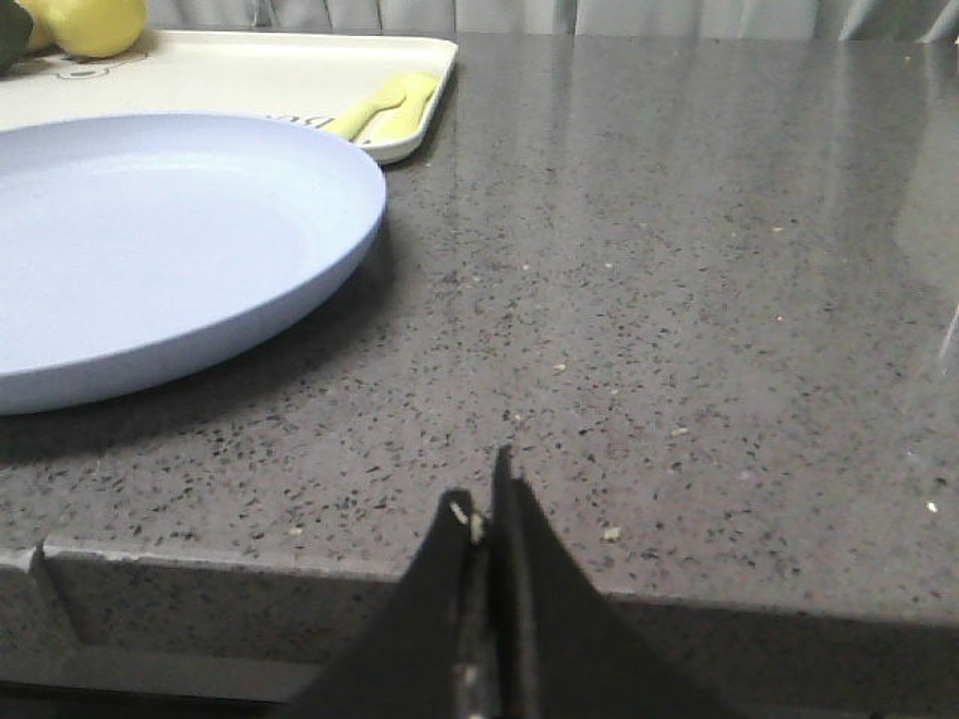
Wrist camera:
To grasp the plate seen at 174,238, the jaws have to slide left.
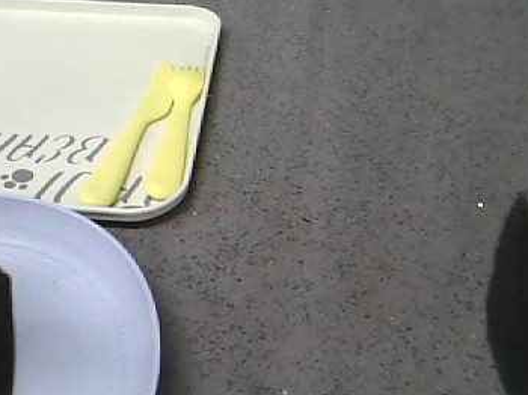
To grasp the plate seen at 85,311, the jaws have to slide left.
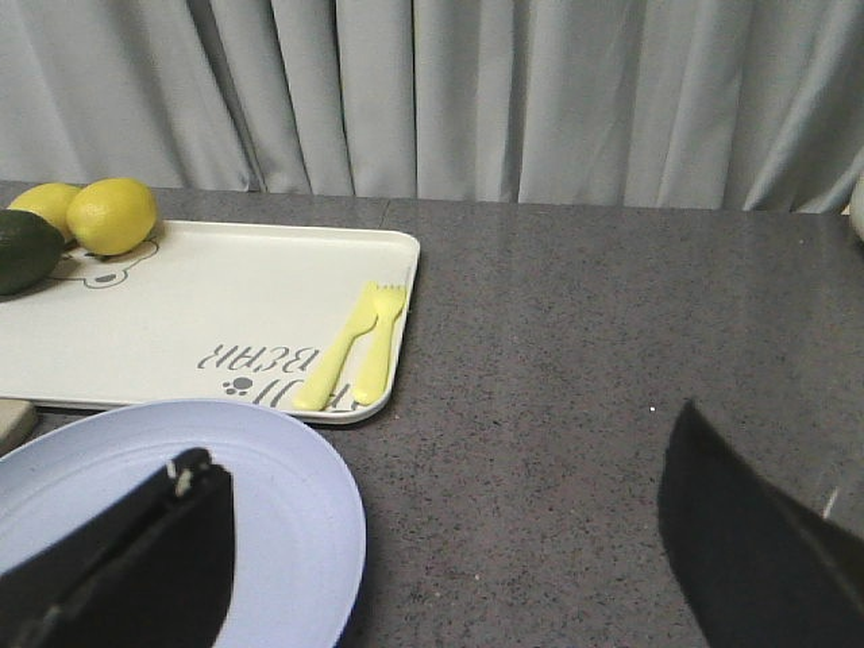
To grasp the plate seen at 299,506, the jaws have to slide left.
